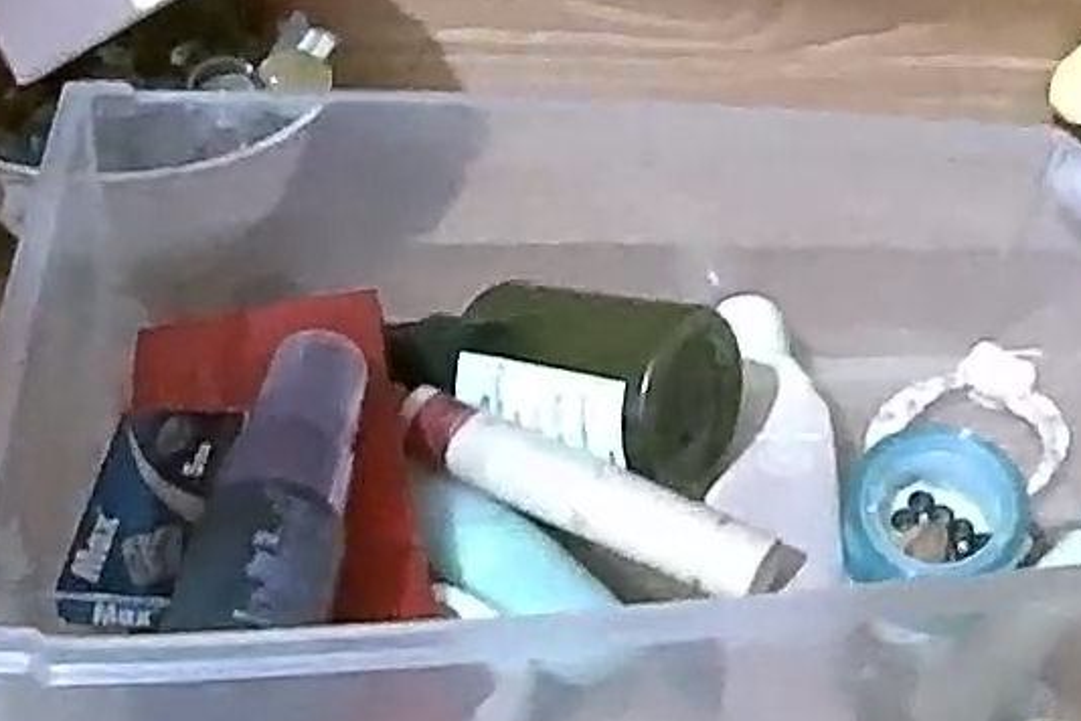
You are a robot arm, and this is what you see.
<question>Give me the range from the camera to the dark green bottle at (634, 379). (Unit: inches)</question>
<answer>9.3in</answer>
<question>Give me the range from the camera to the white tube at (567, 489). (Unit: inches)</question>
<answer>9.4in</answer>
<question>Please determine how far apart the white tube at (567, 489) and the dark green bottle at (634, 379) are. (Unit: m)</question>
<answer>0.025m</answer>
